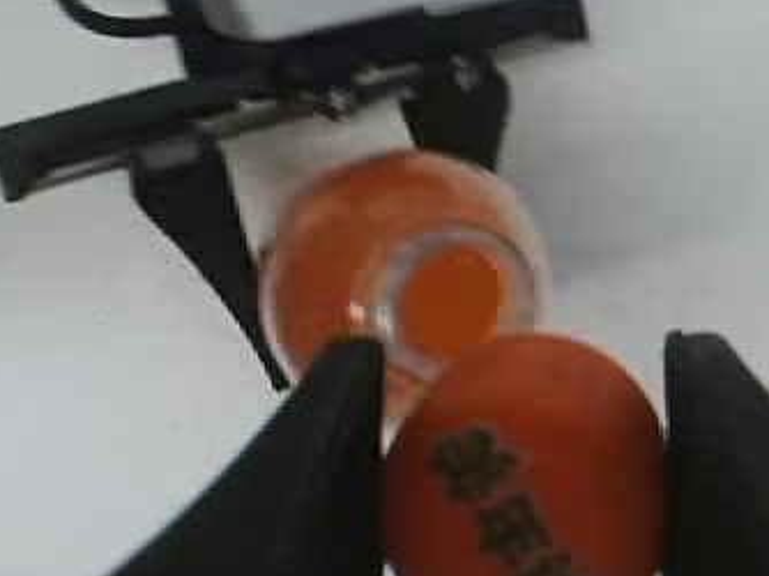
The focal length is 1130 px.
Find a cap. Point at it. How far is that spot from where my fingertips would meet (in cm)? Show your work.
Where the fingertips would meet: pixel (528, 428), depth ≈ 12.1 cm
Cap: pixel (523, 491), depth ≈ 10.3 cm
Forward = object depth − fingertip depth = 10.3 − 12.1 = -1.8 cm
Right of the fingertips ≈ 0.0 cm
Down from the fingertips ≈ 0.2 cm
Total distance = √(forward² + right² + down²) = √((-1.8)² + 0.0² + 0.2²) = 1.8 cm
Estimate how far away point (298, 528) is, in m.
0.082
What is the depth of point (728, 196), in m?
0.439
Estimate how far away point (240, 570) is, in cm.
7.7
